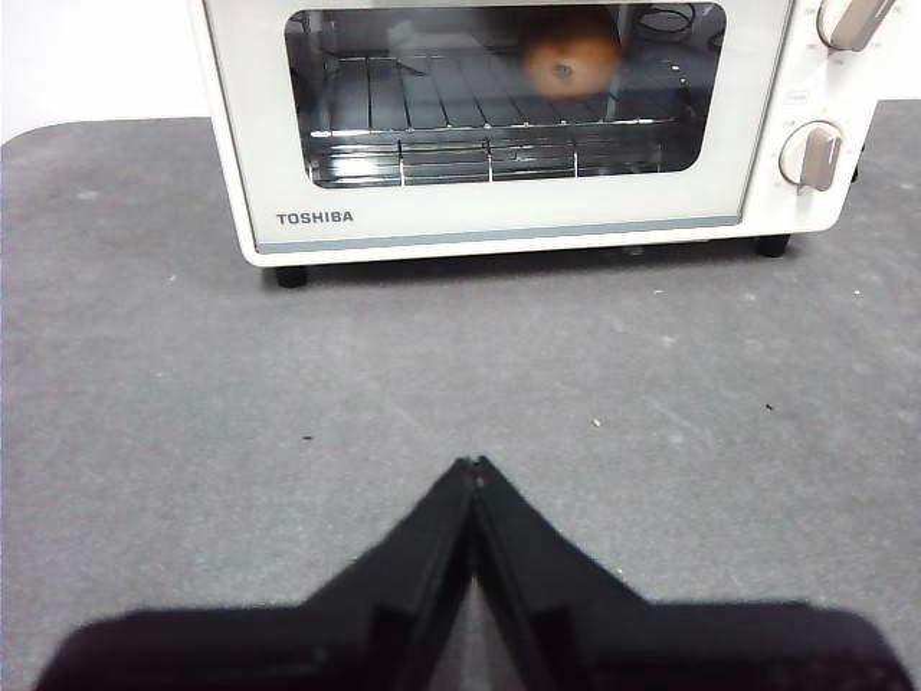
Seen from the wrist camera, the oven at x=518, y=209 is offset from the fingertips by 2.7cm right.
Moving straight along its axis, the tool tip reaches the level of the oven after 28.1cm.
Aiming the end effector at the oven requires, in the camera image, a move up.
